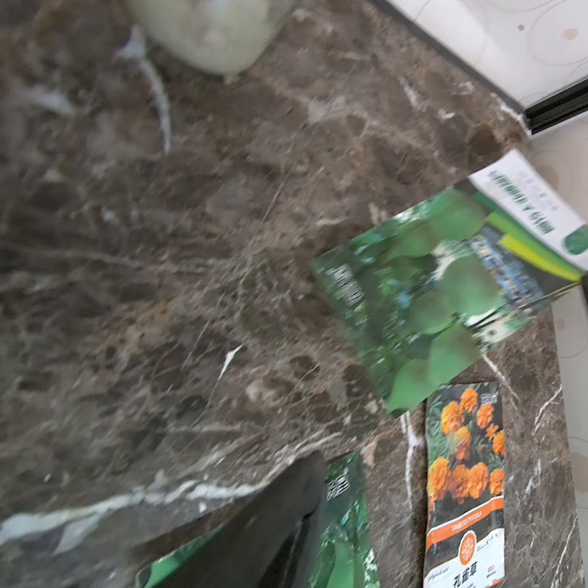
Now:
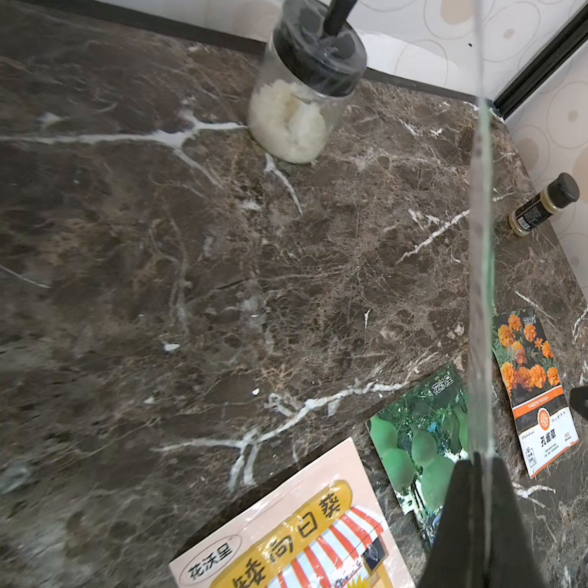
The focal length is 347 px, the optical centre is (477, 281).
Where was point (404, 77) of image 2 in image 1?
[427, 31]
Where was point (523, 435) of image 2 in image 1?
[432, 574]
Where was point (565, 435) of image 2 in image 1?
[488, 570]
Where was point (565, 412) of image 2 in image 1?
[497, 534]
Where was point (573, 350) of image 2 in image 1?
[530, 444]
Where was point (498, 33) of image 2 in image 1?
[558, 27]
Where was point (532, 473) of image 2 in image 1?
out of view
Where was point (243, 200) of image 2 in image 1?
[35, 84]
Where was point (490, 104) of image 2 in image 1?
[522, 110]
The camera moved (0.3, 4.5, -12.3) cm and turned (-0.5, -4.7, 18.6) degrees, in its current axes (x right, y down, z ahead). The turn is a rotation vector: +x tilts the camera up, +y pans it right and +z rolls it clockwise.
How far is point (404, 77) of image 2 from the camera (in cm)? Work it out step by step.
In image 1: (427, 31)
Lens distortion: small, but non-square pixels can throw off triangulation
Estimated depth: about 51.2 cm
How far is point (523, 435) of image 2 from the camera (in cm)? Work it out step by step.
In image 1: (432, 574)
Lens distortion: small, but non-square pixels can throw off triangulation
Estimated depth: about 39.3 cm
